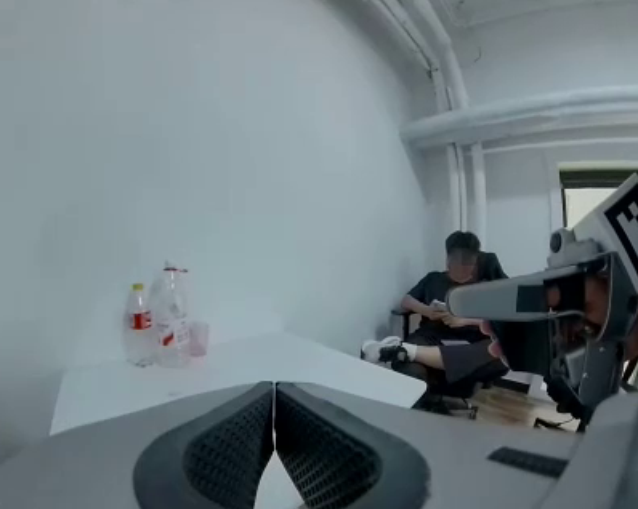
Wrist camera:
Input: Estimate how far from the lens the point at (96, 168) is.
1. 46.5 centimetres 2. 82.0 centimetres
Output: 1. 46.5 centimetres
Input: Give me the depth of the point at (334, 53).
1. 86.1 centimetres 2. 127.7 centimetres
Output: 2. 127.7 centimetres
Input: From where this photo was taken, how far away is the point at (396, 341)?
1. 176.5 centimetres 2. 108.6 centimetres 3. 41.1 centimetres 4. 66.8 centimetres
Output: 2. 108.6 centimetres
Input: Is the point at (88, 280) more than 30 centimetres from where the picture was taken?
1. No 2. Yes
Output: 2. Yes
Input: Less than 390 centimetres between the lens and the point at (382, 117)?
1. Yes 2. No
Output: 1. Yes
